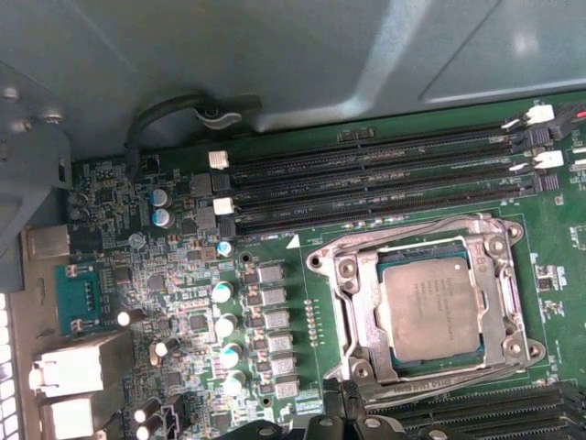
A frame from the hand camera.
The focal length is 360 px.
Estimate how far from the lens the cpu cover located at [498, 298] is.
Answer:
~0.161m
Distance of pixel [217, 426] from the lens?
Answer:
~0.164m
What's the distance between pixel [217, 426] and pixel [454, 275]?
Answer:
~0.127m
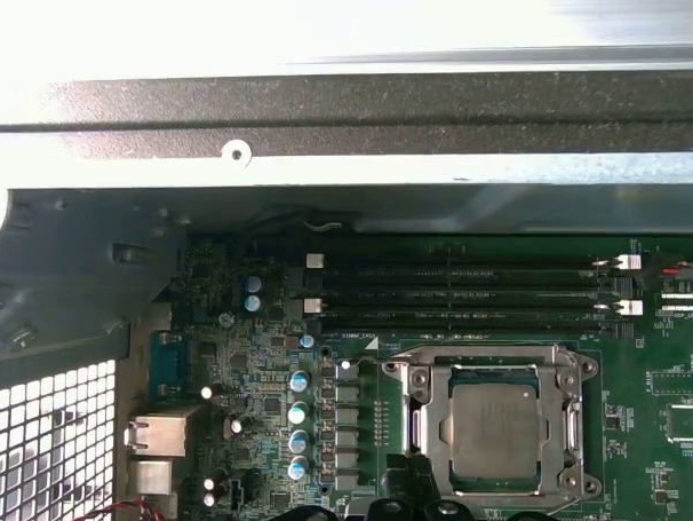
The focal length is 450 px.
Estimate how far from the lens the cpu cover located at [493, 366] is.
Answer:
~0.214m
Distance of pixel [511, 465] from the lens?
Answer:
~0.205m
What's the distance between pixel [511, 465] and the cpu cover located at [493, 366]?
Answer:
~0.045m
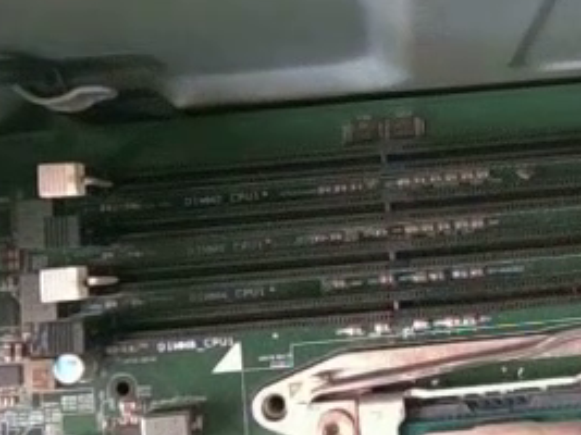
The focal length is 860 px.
Estimate how far from the lens pixel [532, 231] is.
Answer:
~0.176m
Distance of pixel [342, 120] from the lens?
Answer:
~0.185m
What's the distance between pixel [434, 192] and pixel [532, 231]?
Answer:
~0.022m
